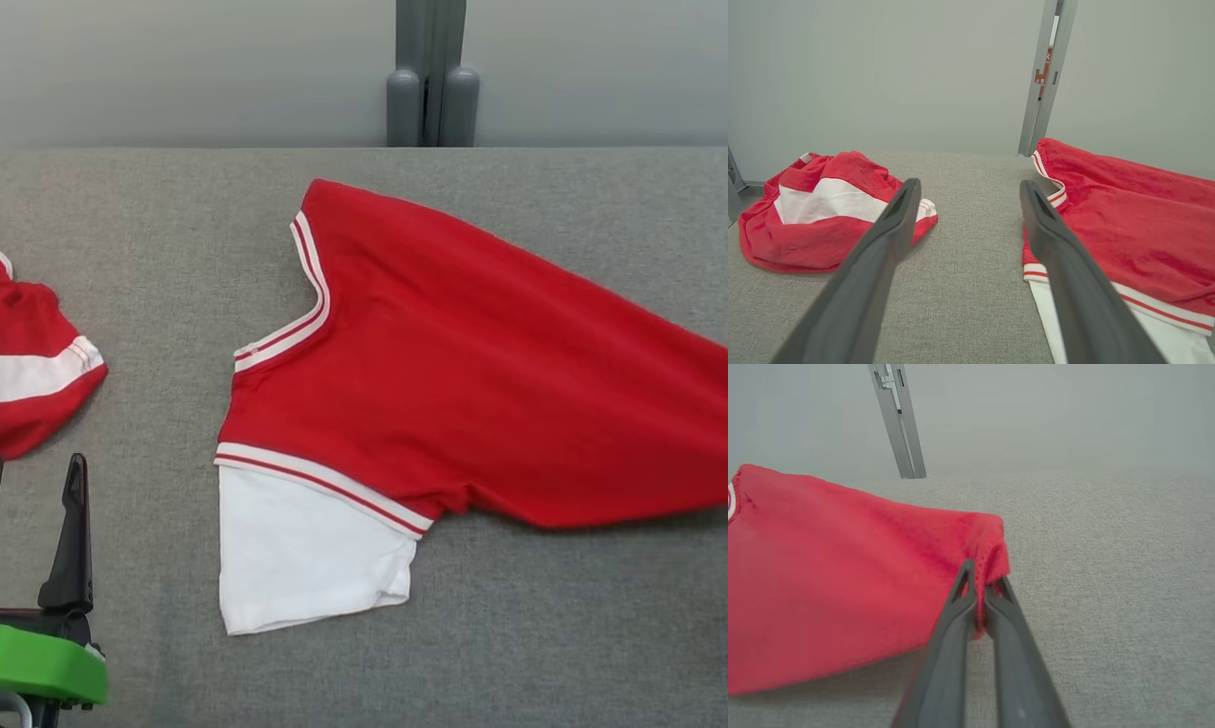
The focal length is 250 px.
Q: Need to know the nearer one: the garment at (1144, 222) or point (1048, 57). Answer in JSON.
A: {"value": "garment at (1144, 222)"}
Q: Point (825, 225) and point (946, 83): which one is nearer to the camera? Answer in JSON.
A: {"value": "point (825, 225)"}
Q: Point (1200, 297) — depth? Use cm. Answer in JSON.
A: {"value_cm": 21.6}
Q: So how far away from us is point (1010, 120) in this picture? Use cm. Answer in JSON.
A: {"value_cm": 74.9}
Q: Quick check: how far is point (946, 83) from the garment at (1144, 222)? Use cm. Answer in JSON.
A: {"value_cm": 58.5}
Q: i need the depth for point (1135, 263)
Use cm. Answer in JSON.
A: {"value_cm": 24.2}
